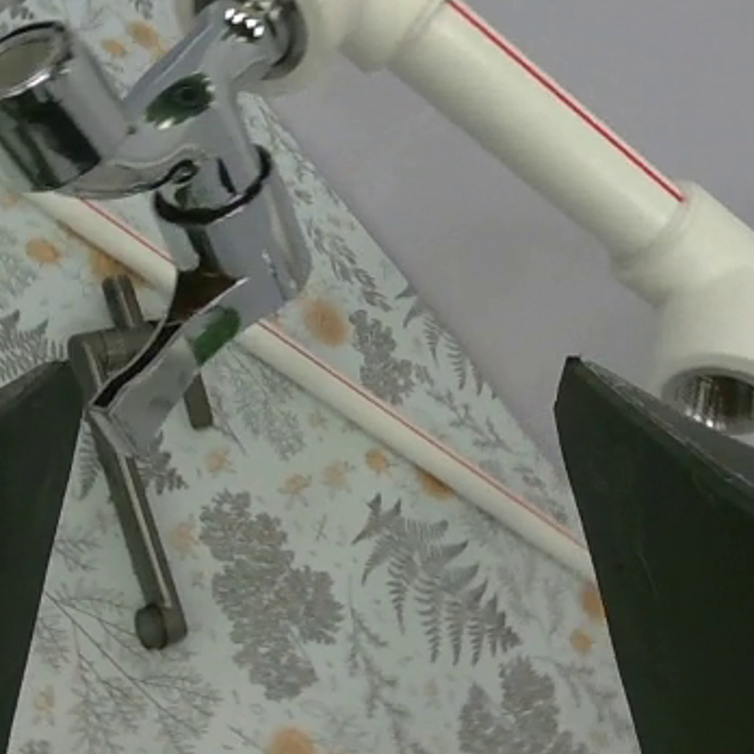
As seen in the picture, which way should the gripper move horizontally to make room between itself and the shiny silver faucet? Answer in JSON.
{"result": "right"}
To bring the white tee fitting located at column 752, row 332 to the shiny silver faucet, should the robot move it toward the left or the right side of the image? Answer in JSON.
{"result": "left"}
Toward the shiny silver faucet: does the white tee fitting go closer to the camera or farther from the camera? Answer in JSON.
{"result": "closer"}
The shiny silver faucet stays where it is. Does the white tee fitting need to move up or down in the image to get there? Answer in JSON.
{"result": "up"}
